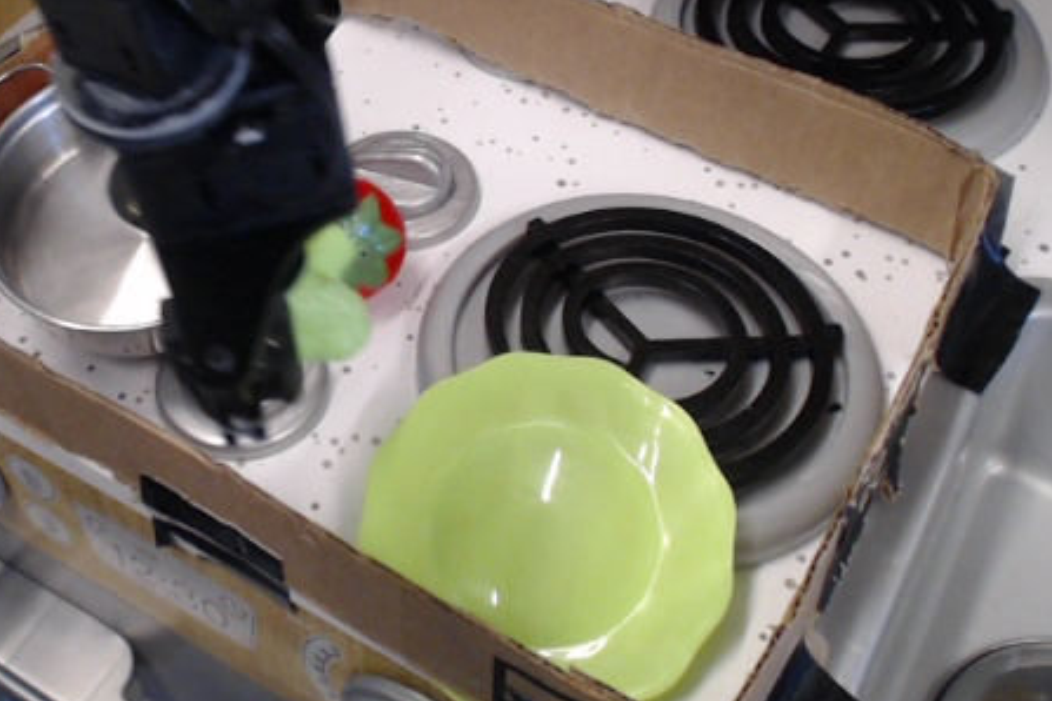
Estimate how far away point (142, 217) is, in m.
0.308
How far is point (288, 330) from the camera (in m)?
0.319
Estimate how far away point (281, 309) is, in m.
0.318
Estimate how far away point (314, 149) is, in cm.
29.4
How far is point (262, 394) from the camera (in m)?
0.356
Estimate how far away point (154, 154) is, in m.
0.288
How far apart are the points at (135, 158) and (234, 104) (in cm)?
2.5
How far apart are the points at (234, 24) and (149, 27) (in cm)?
1.8
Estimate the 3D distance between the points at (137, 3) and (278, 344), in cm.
9.9
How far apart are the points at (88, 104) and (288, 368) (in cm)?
8.5
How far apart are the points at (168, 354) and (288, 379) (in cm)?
3.3
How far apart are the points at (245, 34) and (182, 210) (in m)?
0.050
